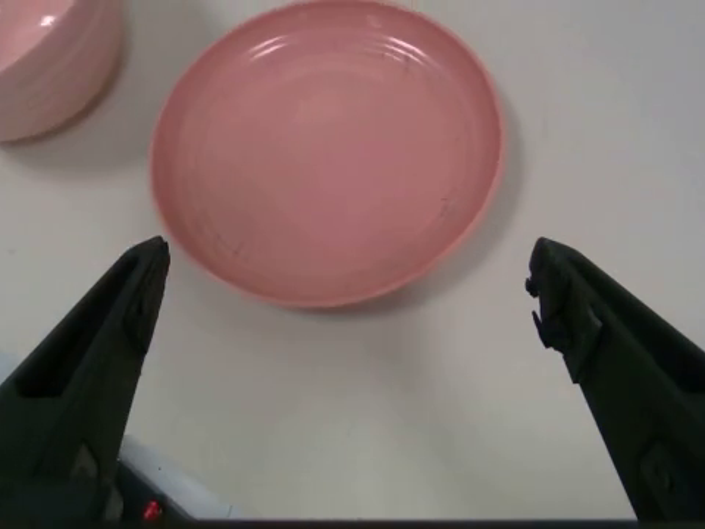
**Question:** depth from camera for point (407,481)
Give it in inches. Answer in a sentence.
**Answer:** From the viewpoint of this photo, point (407,481) is 7.7 in away.

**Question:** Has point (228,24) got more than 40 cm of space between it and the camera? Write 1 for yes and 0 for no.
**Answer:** 0

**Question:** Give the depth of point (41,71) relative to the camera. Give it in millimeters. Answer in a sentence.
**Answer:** Point (41,71) appears at a camera distance of 208 mm.

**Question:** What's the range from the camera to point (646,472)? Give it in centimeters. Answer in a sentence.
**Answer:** Seen from the camera, point (646,472) lies at a depth of 8.5 cm.

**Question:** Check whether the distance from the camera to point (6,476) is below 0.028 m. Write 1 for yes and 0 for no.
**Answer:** 0

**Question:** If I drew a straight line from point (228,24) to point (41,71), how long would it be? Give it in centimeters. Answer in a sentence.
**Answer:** The distance of point (228,24) from point (41,71) is about 12.1 cm.

